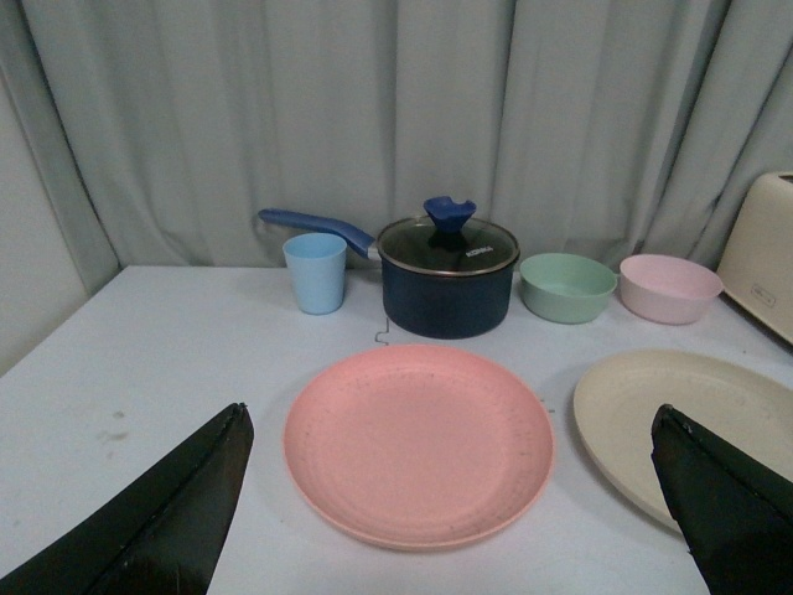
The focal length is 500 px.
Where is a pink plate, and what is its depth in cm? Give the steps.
Pixel: (419, 443)
Endpoints: (284, 448), (553, 448)
Apparent size = 553 − 284 = 269 px
Actual size ≈ 22.4 cm
Depth = focal length × actual size ÷ apparent size = 500 × 22.4 ÷ 269 = 41.6 cm
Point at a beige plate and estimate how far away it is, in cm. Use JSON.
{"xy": [663, 384], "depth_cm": 48.7}
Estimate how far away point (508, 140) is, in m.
0.588
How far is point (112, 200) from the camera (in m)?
0.648
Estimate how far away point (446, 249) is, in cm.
56.2
